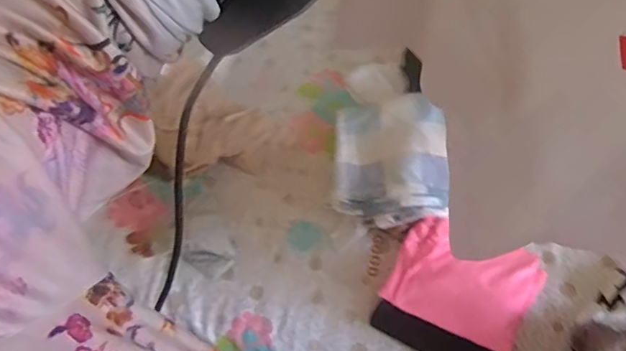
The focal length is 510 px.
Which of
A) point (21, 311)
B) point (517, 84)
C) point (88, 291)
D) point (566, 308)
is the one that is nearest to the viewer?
point (21, 311)

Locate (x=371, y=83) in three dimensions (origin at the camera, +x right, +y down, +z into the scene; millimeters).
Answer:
(145, -218, 1200)

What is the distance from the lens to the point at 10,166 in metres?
0.267

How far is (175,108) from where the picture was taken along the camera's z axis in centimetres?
111.2

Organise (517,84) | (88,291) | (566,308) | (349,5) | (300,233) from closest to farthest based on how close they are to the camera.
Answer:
(88,291), (517,84), (349,5), (566,308), (300,233)

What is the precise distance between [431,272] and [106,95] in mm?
723

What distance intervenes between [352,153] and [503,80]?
62.3 centimetres

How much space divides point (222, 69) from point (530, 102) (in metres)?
1.011

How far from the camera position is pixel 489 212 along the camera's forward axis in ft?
1.952

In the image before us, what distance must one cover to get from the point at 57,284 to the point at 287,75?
1.062m

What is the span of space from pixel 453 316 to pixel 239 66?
818 millimetres

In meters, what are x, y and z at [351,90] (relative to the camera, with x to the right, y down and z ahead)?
(0.097, -0.202, 1.211)

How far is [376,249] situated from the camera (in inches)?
38.99

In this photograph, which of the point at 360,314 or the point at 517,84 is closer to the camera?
the point at 517,84

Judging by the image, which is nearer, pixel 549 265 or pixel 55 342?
pixel 55 342

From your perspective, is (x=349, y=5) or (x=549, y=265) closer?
(x=349, y=5)

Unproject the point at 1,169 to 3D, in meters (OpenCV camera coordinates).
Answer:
(-0.135, -0.003, 0.263)

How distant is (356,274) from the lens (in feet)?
3.132

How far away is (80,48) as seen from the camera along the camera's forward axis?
288 millimetres

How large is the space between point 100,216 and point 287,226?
14.75 inches

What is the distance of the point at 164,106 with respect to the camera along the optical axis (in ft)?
3.644

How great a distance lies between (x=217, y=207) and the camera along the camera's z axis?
109.5 centimetres

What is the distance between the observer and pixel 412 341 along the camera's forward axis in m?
0.862
